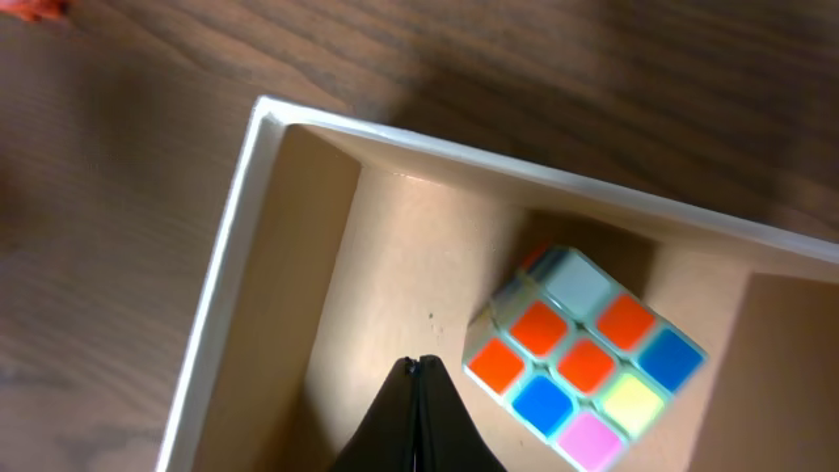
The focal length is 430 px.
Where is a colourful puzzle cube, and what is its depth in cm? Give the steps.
Position in the image: (591, 354)
Edge pixels: (523, 421), (628, 292)
Span in pixels = sqrt((628 - 523)^2 + (421 - 292)^2) = 166 px
Actual span ≈ 5.4 cm
Distance from the camera = focal length * actual span / span in pixels = 430 * 5.4 / 166 = 14.0 cm
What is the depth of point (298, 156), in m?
0.124
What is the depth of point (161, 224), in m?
0.220
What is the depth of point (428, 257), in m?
0.202
